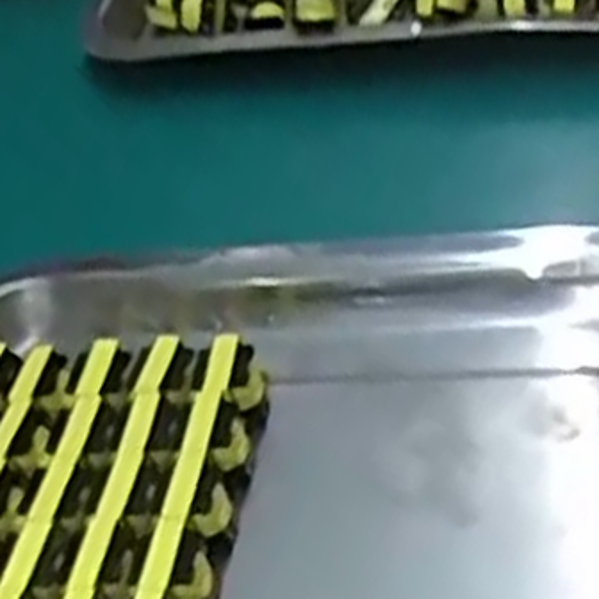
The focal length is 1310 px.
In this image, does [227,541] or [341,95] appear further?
[341,95]

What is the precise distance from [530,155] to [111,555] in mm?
262

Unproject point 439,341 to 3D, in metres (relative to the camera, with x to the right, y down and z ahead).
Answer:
(0.047, 0.014, 0.443)

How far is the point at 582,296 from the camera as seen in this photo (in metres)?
0.430

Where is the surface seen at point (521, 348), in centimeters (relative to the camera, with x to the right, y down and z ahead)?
(7.4, 1.6, 43.3)

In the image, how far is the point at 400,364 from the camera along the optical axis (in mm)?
442

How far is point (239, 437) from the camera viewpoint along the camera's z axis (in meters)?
0.410

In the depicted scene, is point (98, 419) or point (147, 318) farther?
point (147, 318)

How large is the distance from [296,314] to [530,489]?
11.6 cm

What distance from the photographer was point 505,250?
1.465 ft

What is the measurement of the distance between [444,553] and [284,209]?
0.312 meters

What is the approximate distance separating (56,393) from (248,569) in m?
0.094

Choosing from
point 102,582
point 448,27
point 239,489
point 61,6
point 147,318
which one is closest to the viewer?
point 102,582

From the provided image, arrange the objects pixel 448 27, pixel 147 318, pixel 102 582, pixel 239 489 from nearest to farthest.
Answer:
1. pixel 102 582
2. pixel 239 489
3. pixel 147 318
4. pixel 448 27

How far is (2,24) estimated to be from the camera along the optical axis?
0.753m

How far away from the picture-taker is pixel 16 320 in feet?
1.588

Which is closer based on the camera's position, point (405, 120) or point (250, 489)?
point (250, 489)

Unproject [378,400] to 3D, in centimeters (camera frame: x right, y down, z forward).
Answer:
(2.6, 3.3, 43.2)

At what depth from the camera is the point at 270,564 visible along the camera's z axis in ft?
1.278

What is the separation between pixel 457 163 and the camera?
57.4 cm

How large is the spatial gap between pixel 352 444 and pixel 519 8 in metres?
0.238

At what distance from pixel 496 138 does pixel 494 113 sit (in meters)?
0.012

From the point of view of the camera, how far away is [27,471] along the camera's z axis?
0.412 m
